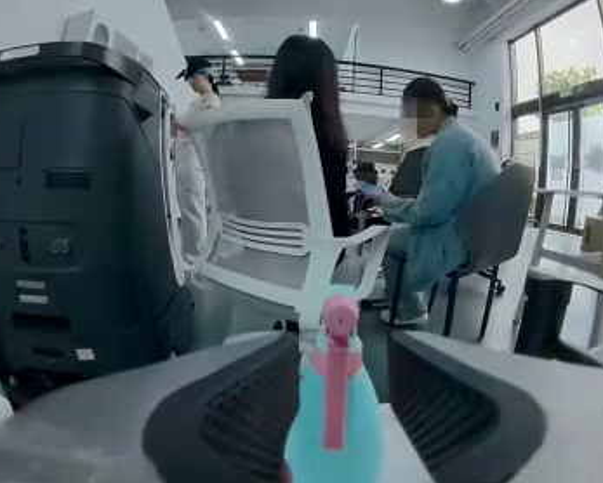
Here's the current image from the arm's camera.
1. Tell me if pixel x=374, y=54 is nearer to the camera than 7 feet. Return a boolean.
False
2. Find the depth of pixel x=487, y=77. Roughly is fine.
About 13 feet.
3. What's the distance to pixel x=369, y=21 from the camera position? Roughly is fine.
Depth: 14 feet.
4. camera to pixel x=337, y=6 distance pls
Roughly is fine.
Roughly 14 feet.
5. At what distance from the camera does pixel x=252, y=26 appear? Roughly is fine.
17 feet or so.
